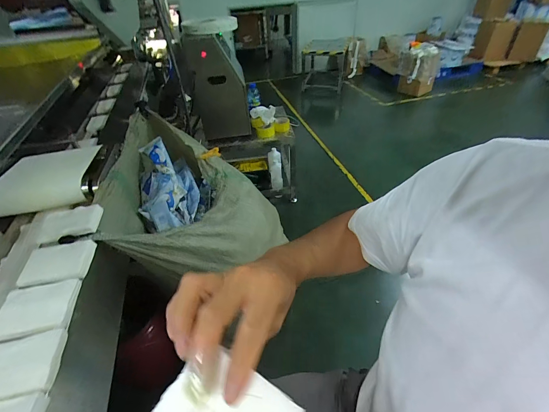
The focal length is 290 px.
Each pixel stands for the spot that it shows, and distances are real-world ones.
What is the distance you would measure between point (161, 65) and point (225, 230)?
1.387 meters

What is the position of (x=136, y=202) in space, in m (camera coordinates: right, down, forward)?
(-0.389, -0.009, 0.809)

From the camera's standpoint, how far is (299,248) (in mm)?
376

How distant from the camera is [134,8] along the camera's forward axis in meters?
0.567

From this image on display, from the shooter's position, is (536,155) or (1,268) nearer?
(536,155)

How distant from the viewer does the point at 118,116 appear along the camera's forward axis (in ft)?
4.494

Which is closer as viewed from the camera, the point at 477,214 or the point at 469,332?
the point at 469,332

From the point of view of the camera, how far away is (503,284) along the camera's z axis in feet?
0.659

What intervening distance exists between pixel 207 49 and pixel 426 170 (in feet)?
3.943

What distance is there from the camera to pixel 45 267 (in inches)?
18.32

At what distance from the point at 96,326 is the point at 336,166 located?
1.830 m

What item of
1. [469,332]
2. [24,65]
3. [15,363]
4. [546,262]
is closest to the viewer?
[546,262]

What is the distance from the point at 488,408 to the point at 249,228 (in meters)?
0.695

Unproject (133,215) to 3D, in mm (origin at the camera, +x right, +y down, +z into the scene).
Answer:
(-382, 26, 776)

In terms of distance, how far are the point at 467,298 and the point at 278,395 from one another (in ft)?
0.547

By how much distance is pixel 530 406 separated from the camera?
0.542ft

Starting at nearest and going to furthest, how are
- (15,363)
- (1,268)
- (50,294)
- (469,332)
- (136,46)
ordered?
(469,332) < (15,363) < (50,294) < (1,268) < (136,46)

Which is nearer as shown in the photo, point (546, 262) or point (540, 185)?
point (546, 262)

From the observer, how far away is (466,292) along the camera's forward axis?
8.83 inches

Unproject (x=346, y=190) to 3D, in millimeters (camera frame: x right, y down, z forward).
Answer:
(505, -109, 2025)

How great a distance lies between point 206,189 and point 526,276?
92.4cm

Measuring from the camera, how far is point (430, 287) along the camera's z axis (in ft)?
0.856

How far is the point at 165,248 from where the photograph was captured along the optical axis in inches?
25.24
